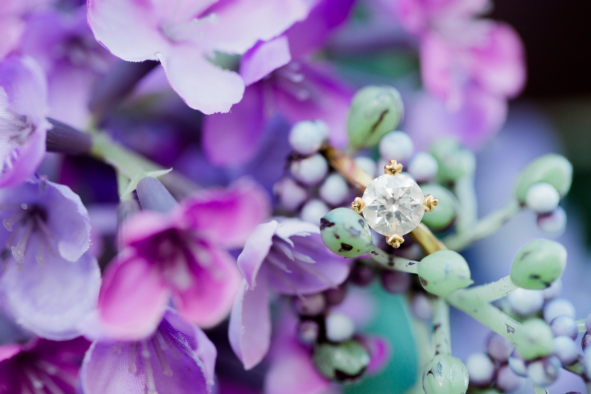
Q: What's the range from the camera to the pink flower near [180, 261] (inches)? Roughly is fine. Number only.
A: 4
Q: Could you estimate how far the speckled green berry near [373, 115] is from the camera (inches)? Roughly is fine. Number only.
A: 4
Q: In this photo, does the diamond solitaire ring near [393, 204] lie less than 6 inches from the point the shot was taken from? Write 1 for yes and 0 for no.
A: 1
